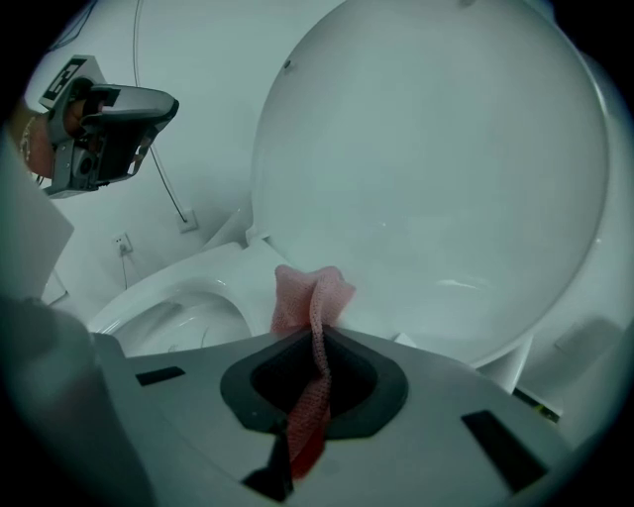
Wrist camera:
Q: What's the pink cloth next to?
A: The pink cloth is in front of the raised white toilet lid, over the dark opening of the gripper.
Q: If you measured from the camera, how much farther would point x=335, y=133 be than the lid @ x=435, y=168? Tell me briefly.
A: Roughly 0.049 metres farther from the camera.
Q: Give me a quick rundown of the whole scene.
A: A gripper holds a pink cloth in front of a white toilet with its lid up. At the upper left, a hand is holding another grey handheld device. The wall behind is white, with outlets and a cable running down it.
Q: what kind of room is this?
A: A bathroom with white walls
